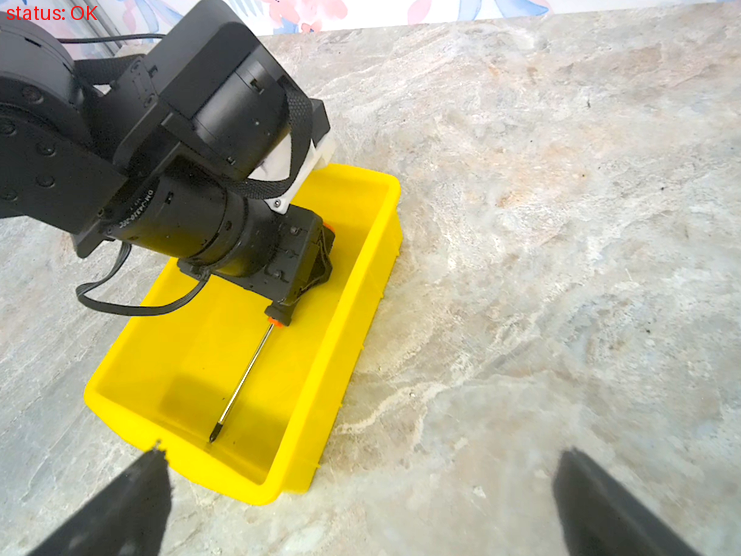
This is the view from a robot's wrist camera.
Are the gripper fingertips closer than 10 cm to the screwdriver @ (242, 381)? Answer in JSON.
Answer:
{"estimate": false}
